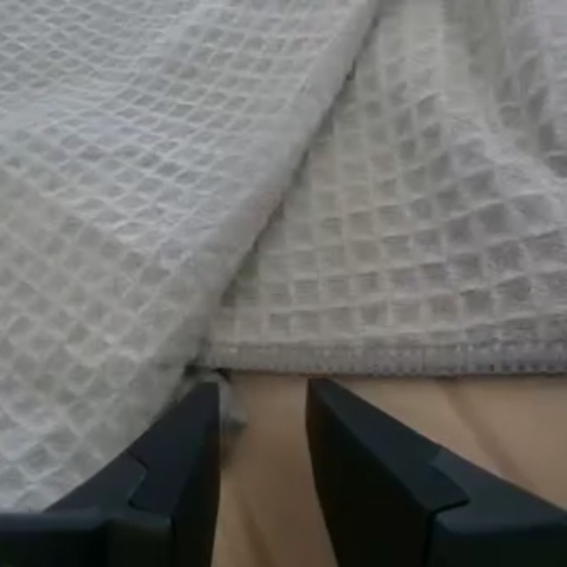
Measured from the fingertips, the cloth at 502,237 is 6 centimetres away.
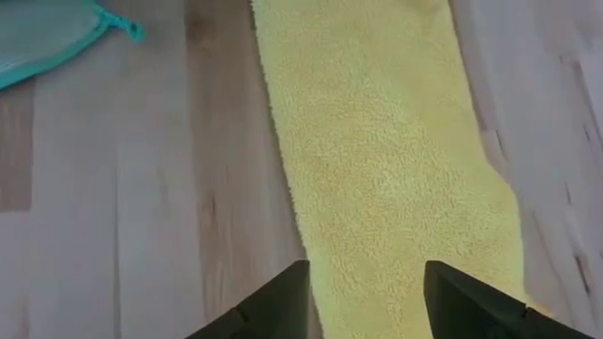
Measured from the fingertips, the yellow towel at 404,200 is 14 centimetres away.
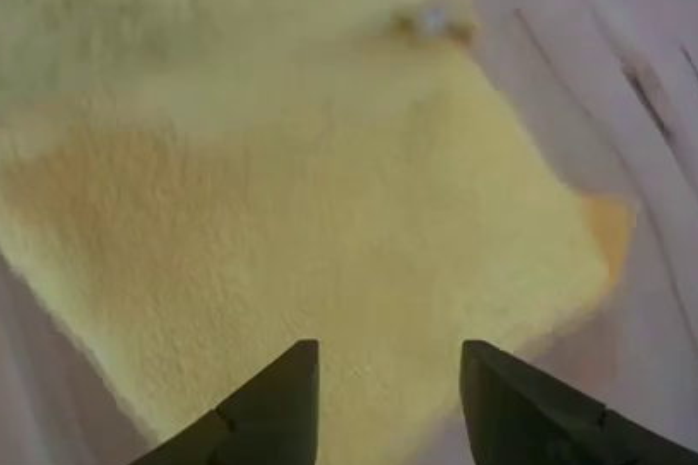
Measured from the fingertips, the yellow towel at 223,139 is 9 centimetres away.
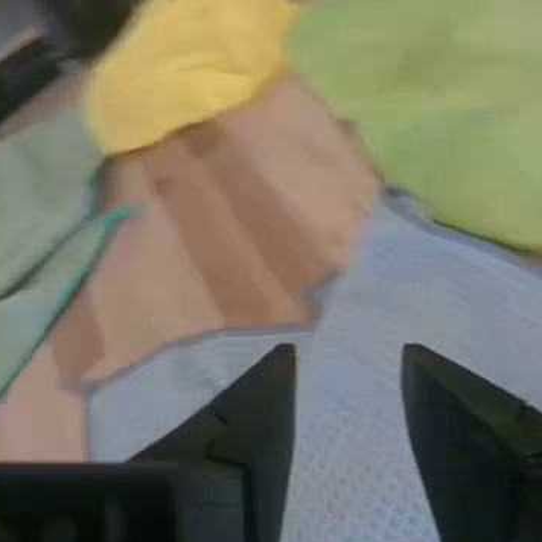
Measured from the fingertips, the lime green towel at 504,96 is 29 centimetres away.
